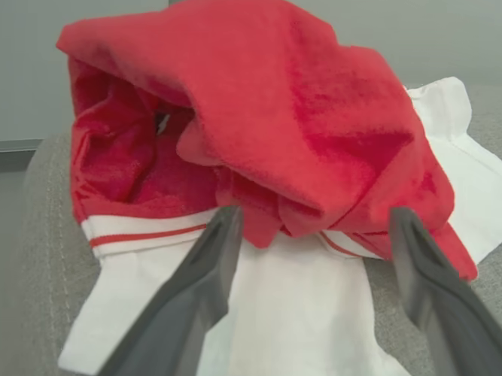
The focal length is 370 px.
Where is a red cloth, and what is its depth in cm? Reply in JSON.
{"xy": [290, 141], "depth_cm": 14.8}
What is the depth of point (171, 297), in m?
0.08
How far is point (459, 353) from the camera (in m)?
0.07
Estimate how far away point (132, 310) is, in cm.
13.9
